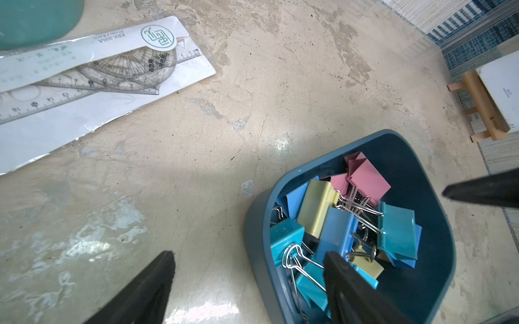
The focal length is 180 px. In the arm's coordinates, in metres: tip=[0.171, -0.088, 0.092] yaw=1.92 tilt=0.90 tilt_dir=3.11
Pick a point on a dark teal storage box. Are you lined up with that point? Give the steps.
Dark teal storage box: pixel (415, 288)
Where the gripper would land if lowered vertically: (217, 247)
Offset right in the picture ≈ 0.199 m
Offset up in the picture ≈ -0.041 m
Picture right, in the arm's axes = (cos(yaw), sin(yaw)) = (cos(1.92), sin(1.92)) = (-0.342, 0.940)
Picture up, in the arm's axes = (-sin(yaw), cos(yaw)) = (-0.940, -0.342)
Move = offset right × picture right + offset up × picture up = 0.199 × (-0.342, 0.940) + (-0.041) × (-0.940, -0.342) = (-0.030, 0.201) m
Goal = tip + move = (0.171, -0.088) + (-0.030, 0.201) = (0.141, 0.113) m
Distance to move = √((-0.030)² + 0.201²) = 0.203 m
Lined up (within 0.02 m)? 0.203 ≥ 0.02, so no
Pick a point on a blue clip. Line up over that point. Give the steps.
Blue clip: pixel (341, 223)
Where the gripper would land if lowered vertically: (217, 247)
Offset right in the picture ≈ 0.099 m
Offset up in the picture ≈ 0.018 m
Picture right, in the arm's axes = (cos(yaw), sin(yaw)) = (cos(1.92), sin(1.92)) = (-0.342, 0.940)
Picture up, in the arm's axes = (-sin(yaw), cos(yaw)) = (-0.940, -0.342)
Move = offset right × picture right + offset up × picture up = 0.099 × (-0.342, 0.940) + 0.018 × (-0.940, -0.342) = (-0.051, 0.087) m
Goal = tip + move = (0.171, -0.088) + (-0.051, 0.087) = (0.120, -0.001) m
Distance to move = √((-0.051)² + 0.087²) = 0.101 m
Lined up before moving (within 0.02 m)? 0.101 ≥ 0.02, so no
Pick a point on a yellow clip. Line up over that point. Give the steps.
Yellow clip: pixel (321, 196)
Where the gripper would land if lowered vertically: (217, 247)
Offset right in the picture ≈ 0.088 m
Offset up in the picture ≈ 0.042 m
Picture right, in the arm's axes = (cos(yaw), sin(yaw)) = (cos(1.92), sin(1.92)) = (-0.342, 0.940)
Picture up, in the arm's axes = (-sin(yaw), cos(yaw)) = (-0.940, -0.342)
Move = offset right × picture right + offset up × picture up = 0.088 × (-0.342, 0.940) + 0.042 × (-0.940, -0.342) = (-0.070, 0.068) m
Goal = tip + move = (0.171, -0.088) + (-0.070, 0.068) = (0.101, -0.020) m
Distance to move = √((-0.070)² + 0.068²) = 0.098 m
Lined up before moving (within 0.02 m)? 0.098 ≥ 0.02, so no
